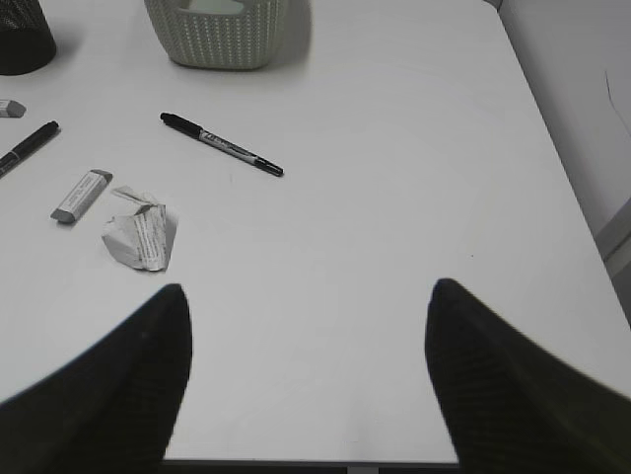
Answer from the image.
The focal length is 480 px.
- What's the distance to pixel <224, 80> from the camera position? Answer in a sentence.
- The depth of pixel <224, 80> is 52.8 cm.
- What's the distance to pixel <62, 101> from the camera position? Answer in a sentence.
- The depth of pixel <62, 101> is 49.2 cm.
- What's the distance to pixel <294, 121> from the camera position? Answer in a sentence.
- The depth of pixel <294, 121> is 49.4 cm.
- What's the distance to pixel <329, 276> from the camera position? Answer in a sentence.
- The depth of pixel <329, 276> is 38.5 cm.
- What's the distance to pixel <492, 159> from the camera position? Answer in a sentence.
- The depth of pixel <492, 159> is 47.8 cm.
